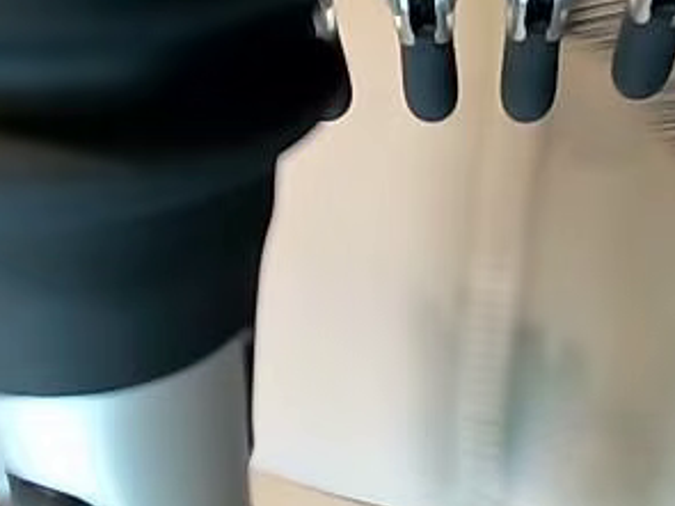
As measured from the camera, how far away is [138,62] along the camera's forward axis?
0.05 metres

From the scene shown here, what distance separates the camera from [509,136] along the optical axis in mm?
293

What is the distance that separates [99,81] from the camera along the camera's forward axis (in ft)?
0.16

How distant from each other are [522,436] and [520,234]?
0.310ft

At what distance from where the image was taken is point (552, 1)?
0.14 m

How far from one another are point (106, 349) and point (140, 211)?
1.2 centimetres

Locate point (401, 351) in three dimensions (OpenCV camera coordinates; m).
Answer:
(0.028, 0.042, 0.310)

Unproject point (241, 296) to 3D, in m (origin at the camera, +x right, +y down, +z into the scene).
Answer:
(-0.008, 0.004, 0.061)

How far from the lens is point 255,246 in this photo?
64 mm

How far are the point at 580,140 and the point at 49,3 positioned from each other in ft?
1.00

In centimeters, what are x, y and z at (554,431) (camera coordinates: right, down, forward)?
(10.2, 8.3, 33.0)

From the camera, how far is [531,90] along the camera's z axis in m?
0.17

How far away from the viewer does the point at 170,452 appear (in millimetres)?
63

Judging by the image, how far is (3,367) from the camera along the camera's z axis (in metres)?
0.06

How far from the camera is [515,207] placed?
0.29 meters
